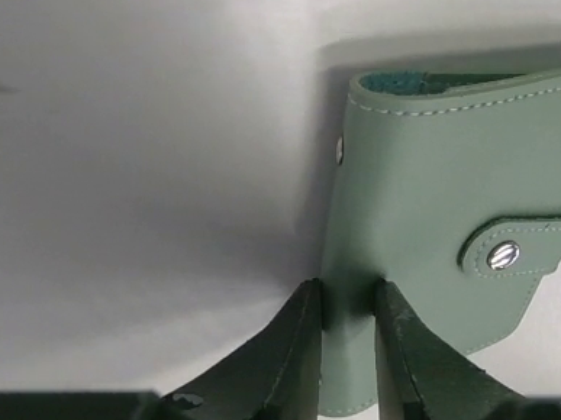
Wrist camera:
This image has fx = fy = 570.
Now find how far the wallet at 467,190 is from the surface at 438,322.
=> 5.0 cm.
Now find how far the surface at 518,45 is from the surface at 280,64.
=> 5.9 cm.
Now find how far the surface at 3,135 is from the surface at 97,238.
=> 2.9 cm.
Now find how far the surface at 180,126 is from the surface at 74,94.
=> 1.9 cm.
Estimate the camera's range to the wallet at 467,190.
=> 13.1 cm.
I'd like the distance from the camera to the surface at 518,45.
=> 12.9 cm.
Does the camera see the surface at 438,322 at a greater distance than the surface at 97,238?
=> Yes.
